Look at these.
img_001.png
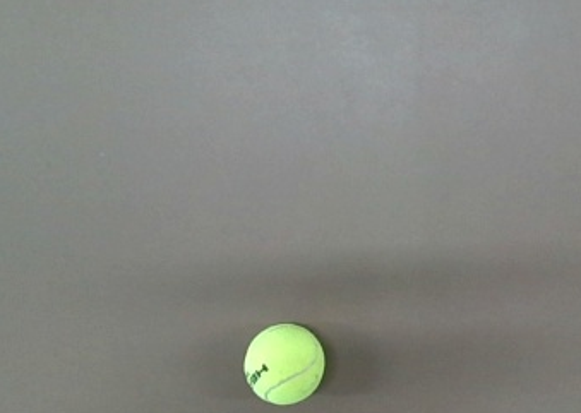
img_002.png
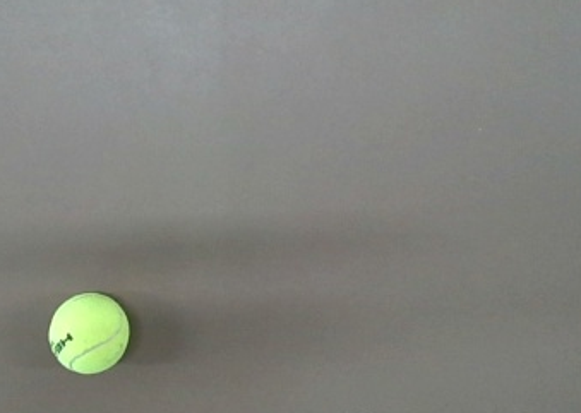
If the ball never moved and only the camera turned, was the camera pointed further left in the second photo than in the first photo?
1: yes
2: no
2
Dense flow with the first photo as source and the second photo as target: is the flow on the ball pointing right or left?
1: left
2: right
1
